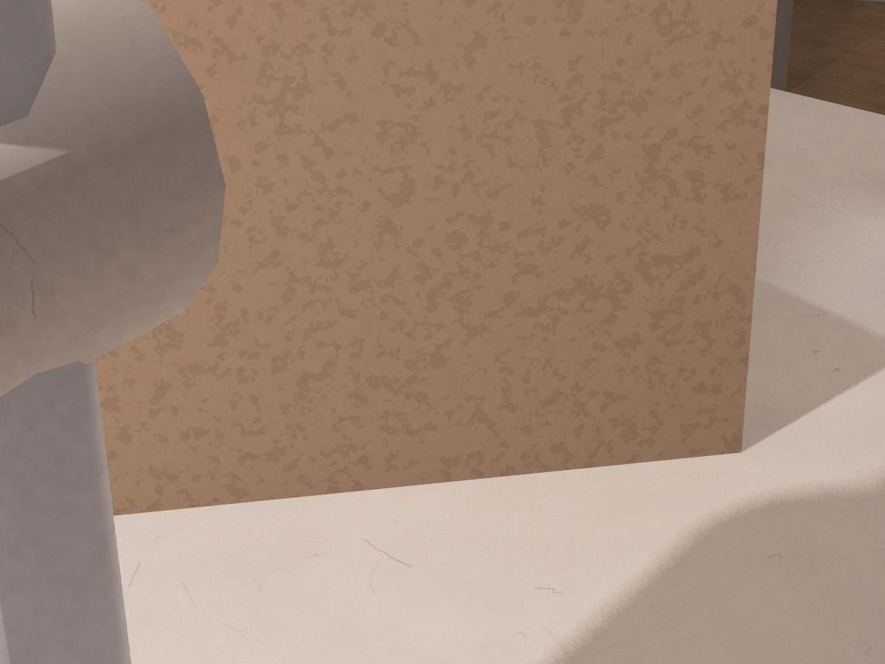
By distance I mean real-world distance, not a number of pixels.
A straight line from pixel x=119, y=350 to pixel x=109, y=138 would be 26.2 centimetres long.
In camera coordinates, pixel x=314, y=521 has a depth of 53.9 centimetres.
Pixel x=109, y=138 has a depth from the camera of 26.1 centimetres.
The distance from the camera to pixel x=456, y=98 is 49.7 centimetres.
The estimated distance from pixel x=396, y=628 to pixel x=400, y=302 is 9.6 centimetres.
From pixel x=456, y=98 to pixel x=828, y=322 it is 21.2 centimetres.
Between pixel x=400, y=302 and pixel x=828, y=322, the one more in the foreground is pixel x=400, y=302.
